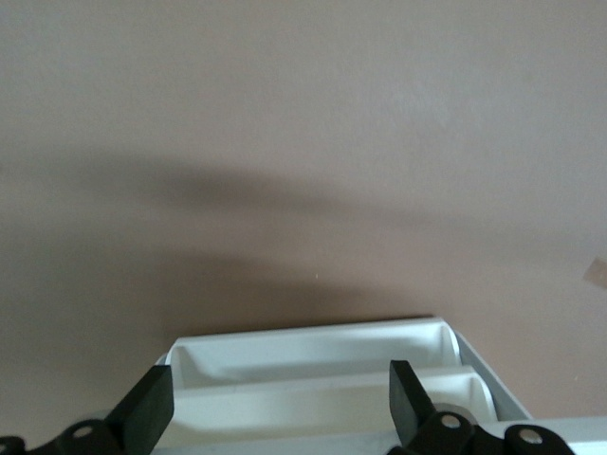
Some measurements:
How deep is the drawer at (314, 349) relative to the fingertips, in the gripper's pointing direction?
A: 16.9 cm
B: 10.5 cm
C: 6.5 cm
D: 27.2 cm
A
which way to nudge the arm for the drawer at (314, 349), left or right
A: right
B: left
A
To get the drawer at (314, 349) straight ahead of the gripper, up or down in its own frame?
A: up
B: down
B
